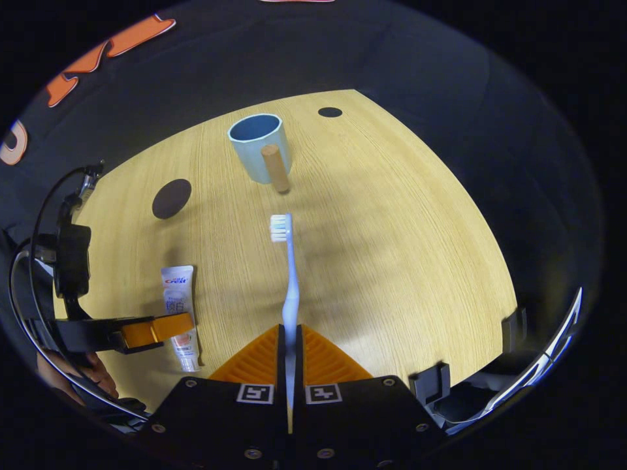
the cup @ <258, 147> distance from the toothbrush @ <290, 308>: 8 inches
pixel <375, 204> distance from pixel <414, 175>: 4 inches
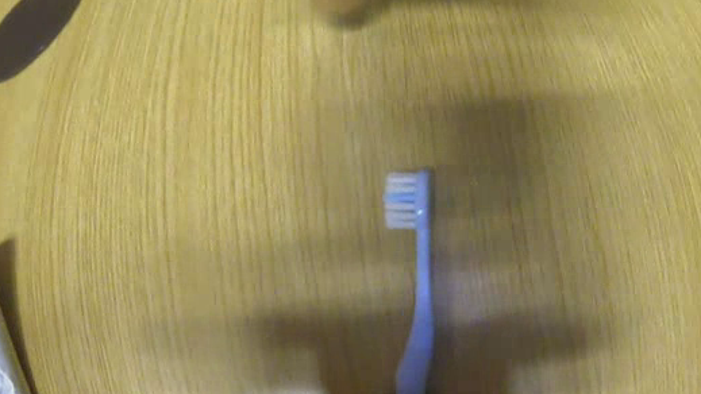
the light blue toothbrush @ <418, 298> distance from the wooden desktop @ <647, 180>: 4 inches
pixel <546, 327> distance from pixel <270, 346>: 4 inches
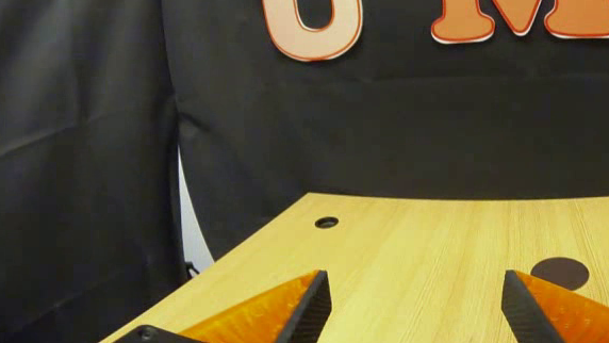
pixel <441, 214> distance from pixel <234, 332>: 25 inches
pixel <190, 154> distance from pixel <593, 80>: 46 inches
